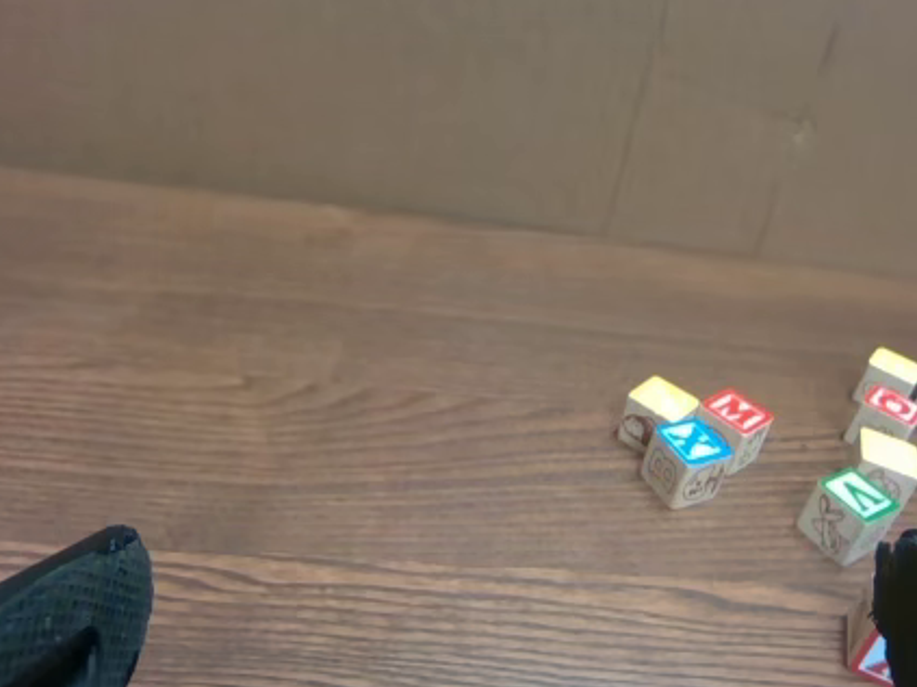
How wide does the hand have to open to take the whitish block located at (848, 512) in millimeters? Format: JSON -> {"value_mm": 36}
depth of the whitish block located at (848, 512)
Answer in millimeters. Format: JSON -> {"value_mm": 328}
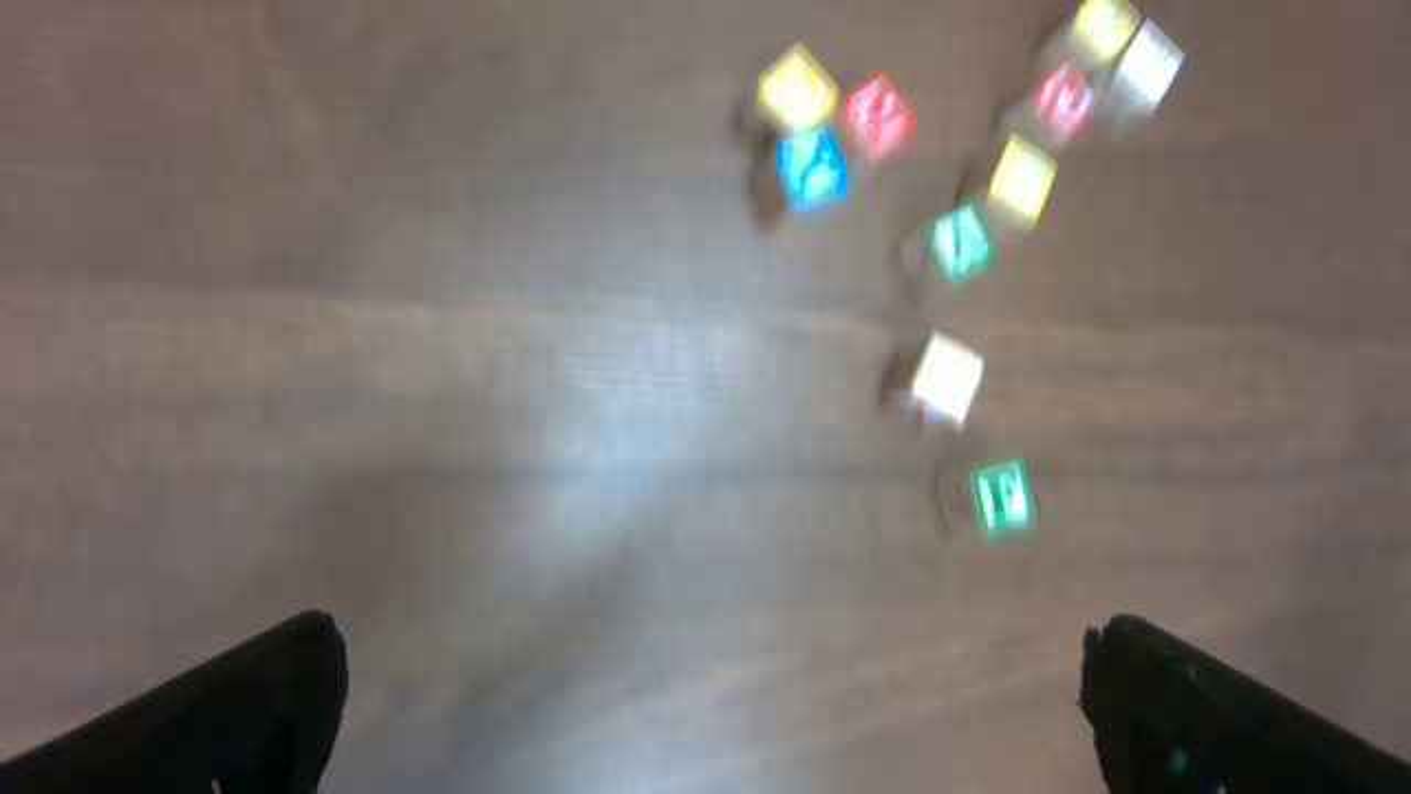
How wide does the hand have to open to take the block located at (796, 84) in millimeters? Format: JSON -> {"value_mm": 34}
depth of the block located at (796, 84)
Answer in millimeters. Format: JSON -> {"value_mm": 327}
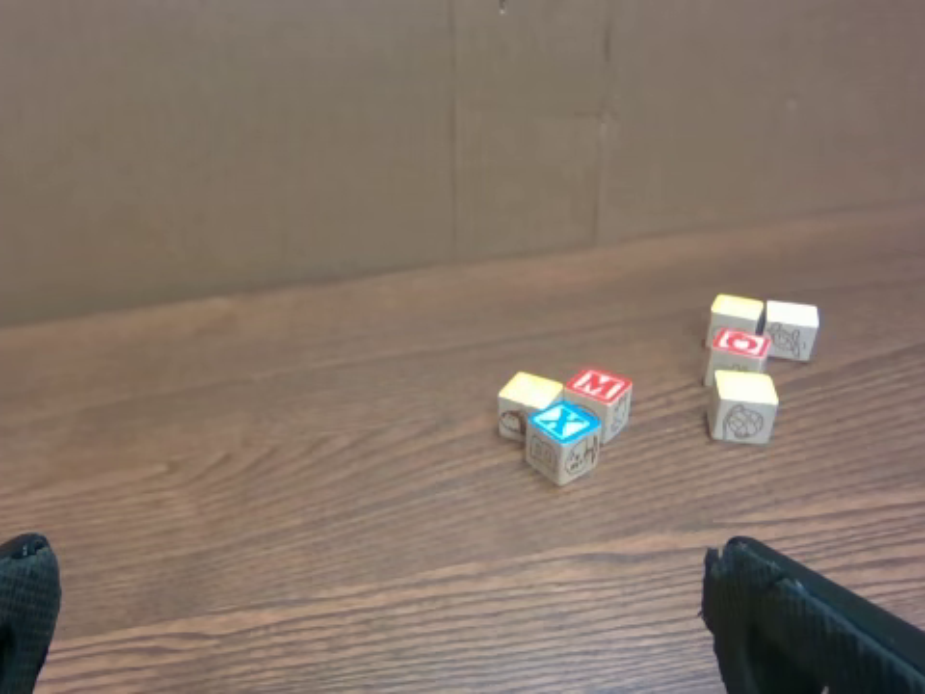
depth of the numeral cube located at (740, 347)
Answer in millimeters. Format: JSON -> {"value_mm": 395}
